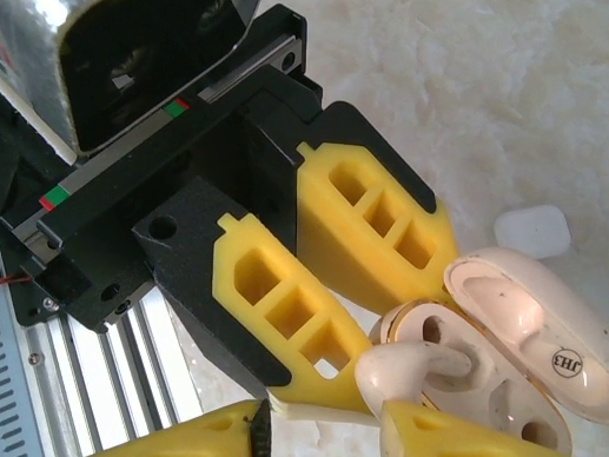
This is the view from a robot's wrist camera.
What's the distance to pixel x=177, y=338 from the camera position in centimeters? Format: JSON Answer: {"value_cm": 40.4}
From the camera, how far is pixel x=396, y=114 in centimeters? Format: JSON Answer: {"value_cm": 44.6}
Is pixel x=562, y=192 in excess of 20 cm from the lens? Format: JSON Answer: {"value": true}
